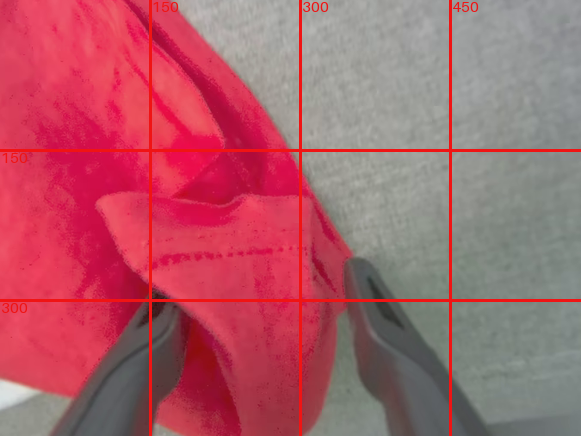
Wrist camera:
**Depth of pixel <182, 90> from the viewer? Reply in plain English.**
Approximately 12.4 centimetres.

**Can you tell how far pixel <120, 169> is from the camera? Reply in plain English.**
That's 13.1 centimetres.

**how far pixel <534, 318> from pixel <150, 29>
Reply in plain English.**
About 13.6 centimetres apart.

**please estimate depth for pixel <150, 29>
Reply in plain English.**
About 12.8 centimetres.

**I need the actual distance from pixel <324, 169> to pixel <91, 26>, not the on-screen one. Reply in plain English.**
Best guess: 8.8 centimetres.

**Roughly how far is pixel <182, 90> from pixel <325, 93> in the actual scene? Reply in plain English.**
Approximately 4.2 centimetres.

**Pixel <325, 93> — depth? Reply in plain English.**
Depth: 11.8 centimetres.

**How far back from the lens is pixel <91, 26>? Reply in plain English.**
Depth: 13.3 centimetres.

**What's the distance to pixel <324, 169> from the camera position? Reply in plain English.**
About 11.7 centimetres.

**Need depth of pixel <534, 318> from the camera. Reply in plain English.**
Maybe 11.1 centimetres.

